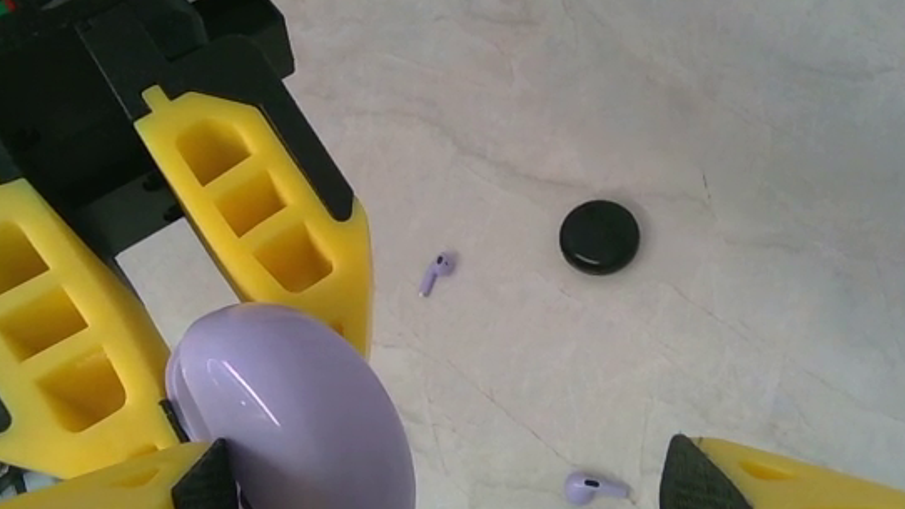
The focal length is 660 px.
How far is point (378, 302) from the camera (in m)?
0.448
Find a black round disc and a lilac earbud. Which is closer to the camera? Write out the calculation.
Black round disc: pixel (600, 232), depth ≈ 40.8 cm
Lilac earbud: pixel (581, 488), depth ≈ 35.1 cm
Compare the depths: 35.1 < 40.8
Closer to the camera: lilac earbud
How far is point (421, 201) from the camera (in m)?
0.475
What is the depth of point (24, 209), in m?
0.101
